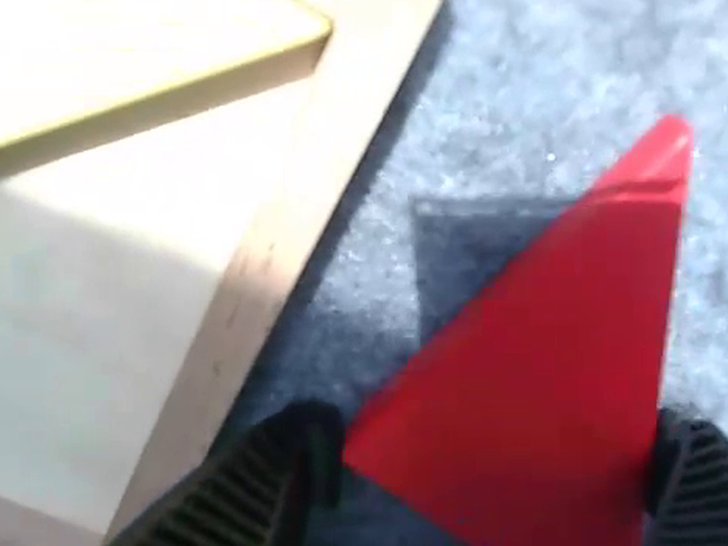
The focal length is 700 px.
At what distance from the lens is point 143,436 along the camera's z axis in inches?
4.63

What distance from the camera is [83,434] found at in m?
0.120

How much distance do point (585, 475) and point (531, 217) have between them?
4.1 cm

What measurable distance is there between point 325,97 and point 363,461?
0.182 feet

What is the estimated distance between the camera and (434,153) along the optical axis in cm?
9.6

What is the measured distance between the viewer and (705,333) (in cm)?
10.5

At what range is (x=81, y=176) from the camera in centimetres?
10.0

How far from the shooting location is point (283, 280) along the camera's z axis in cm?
9.7

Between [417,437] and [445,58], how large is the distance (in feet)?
0.180

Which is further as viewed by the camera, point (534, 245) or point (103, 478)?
point (103, 478)

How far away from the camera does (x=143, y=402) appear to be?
0.115m

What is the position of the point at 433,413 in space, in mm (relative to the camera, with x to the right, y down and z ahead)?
(10, 21, 104)

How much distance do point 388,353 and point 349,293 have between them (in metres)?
0.012

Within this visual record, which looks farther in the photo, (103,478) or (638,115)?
(103,478)

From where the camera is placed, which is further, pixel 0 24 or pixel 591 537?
pixel 591 537

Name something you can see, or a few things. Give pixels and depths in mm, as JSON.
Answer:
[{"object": "red triangle", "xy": [554, 371], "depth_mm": 99}]

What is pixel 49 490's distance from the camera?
0.126 m

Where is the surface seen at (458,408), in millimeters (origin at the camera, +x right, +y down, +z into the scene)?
(14, 20, 103)
